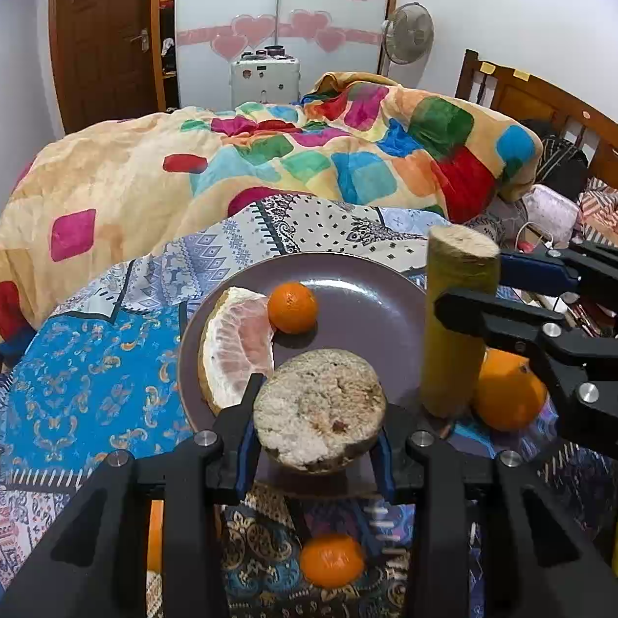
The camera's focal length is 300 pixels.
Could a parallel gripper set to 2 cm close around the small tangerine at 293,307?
No.
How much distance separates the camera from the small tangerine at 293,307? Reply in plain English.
Close to 20.7 cm.
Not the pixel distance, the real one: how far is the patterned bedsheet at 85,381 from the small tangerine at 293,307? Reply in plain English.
~18.1 cm
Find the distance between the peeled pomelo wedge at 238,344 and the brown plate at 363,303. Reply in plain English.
Close to 10.7 cm.
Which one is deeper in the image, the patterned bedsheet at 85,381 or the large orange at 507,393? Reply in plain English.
Farther: the patterned bedsheet
